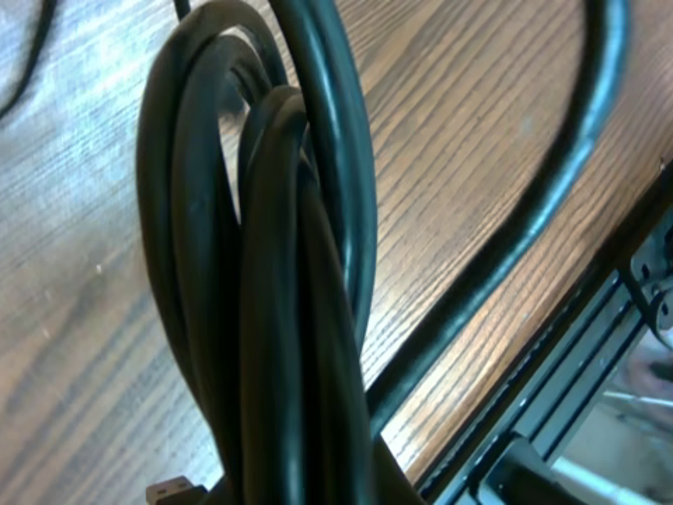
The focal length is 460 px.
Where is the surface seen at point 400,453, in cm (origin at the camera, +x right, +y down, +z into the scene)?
(3.6, 11.5, 26.1)

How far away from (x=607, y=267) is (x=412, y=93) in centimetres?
18.3

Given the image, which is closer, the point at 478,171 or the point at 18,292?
the point at 18,292

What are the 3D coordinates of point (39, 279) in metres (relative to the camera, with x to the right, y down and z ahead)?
(-0.119, 0.011, 0.179)

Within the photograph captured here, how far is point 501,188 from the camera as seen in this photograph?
0.28 metres

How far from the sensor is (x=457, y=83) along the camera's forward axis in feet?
0.86

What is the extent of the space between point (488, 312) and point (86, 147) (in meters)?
0.23

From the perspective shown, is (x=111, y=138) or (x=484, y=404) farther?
(x=484, y=404)

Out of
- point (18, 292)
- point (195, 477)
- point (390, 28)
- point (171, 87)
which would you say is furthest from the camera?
point (390, 28)

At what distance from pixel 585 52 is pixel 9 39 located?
12.90 inches

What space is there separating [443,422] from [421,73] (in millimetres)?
203

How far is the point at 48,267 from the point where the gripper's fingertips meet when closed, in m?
0.14

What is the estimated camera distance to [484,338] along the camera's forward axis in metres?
0.28

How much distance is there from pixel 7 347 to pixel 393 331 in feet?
0.59

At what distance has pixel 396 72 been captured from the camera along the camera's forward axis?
0.24 m

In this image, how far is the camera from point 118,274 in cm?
19.2

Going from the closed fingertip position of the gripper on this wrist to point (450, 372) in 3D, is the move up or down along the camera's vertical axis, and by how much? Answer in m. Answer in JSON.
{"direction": "down", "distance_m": 0.038}

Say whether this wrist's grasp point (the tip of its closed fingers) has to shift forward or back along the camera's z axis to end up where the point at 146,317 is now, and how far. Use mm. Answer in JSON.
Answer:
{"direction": "forward", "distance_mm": 102}

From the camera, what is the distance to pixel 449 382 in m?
0.27

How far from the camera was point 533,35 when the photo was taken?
0.940 feet

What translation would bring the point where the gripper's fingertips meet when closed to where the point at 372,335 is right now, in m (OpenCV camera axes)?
(0.022, 0.011, 0.152)

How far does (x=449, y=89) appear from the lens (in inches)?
10.27

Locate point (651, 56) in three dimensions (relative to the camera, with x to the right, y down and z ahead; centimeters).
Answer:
(23.2, -14.4, 33.7)

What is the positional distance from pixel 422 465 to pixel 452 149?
0.18 meters

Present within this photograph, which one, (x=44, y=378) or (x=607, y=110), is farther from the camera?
(x=607, y=110)

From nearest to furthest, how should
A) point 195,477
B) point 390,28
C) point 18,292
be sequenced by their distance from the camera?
point 18,292
point 195,477
point 390,28

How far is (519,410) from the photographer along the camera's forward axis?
0.28 metres
